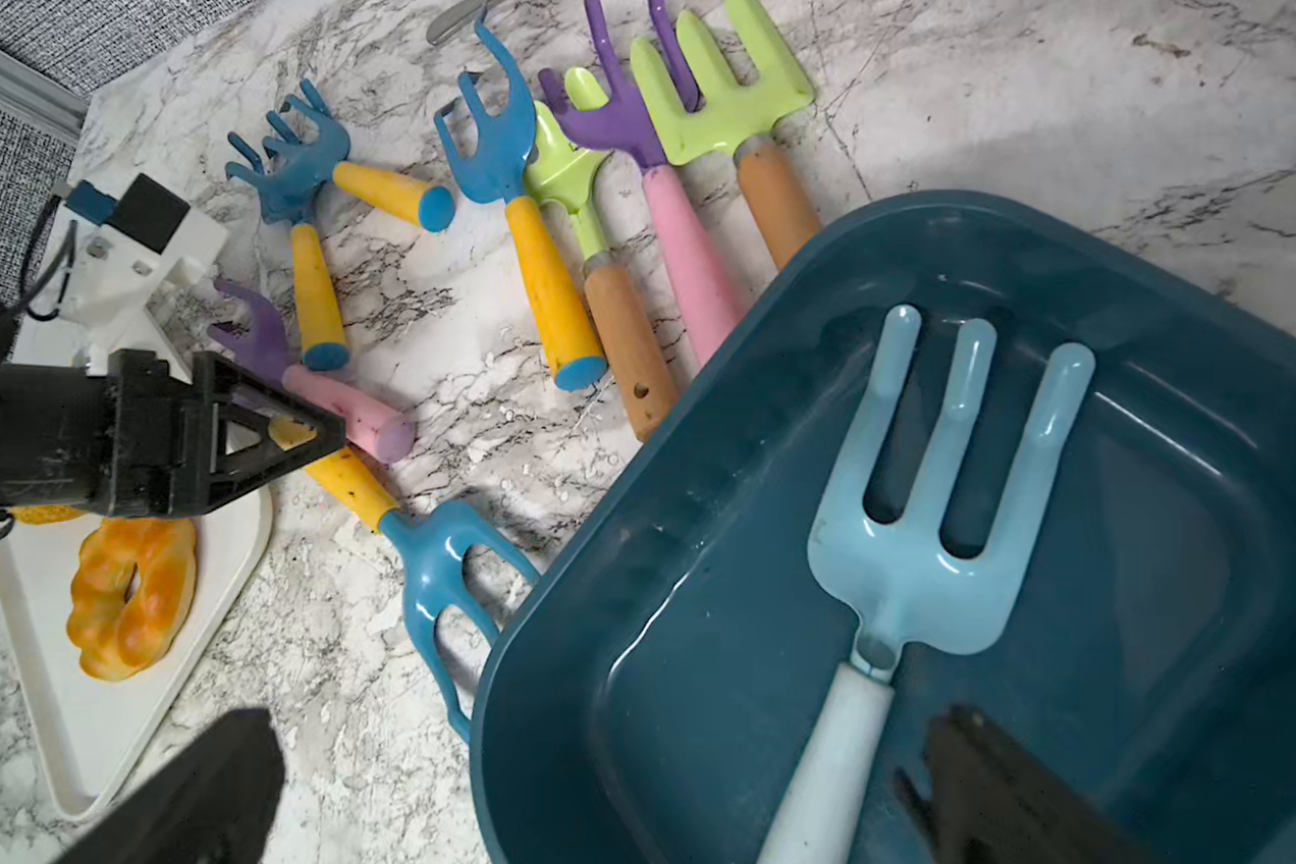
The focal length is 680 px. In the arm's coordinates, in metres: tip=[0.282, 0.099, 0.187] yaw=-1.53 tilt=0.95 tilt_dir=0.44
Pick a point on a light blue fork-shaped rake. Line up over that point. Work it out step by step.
Light blue fork-shaped rake: pixel (919, 593)
Going straight down, the gripper lands at: (829, 704)
Error right in the image ≈ 0.032 m
Error up in the image ≈ 0.032 m
Image right, in the arm's axes = (cos(yaw), sin(yaw)) = (cos(-1.53), sin(-1.53)) = (0.041, -0.999)
Image up, in the arm's axes = (-sin(yaw), cos(yaw)) = (0.999, 0.041)
Move = error right * image right + error up * image up = 0.032 * (0.041, -0.999) + 0.032 * (0.999, 0.041) = (0.033, -0.031) m
Target = tip + move = (0.282, 0.099) + (0.033, -0.031) = (0.315, 0.068) m
Distance to move = sqrt(0.033^2 + (-0.031)^2) = 0.045 m
Already lined up (within 0.02 m)? 0.045 >= 0.02, so no
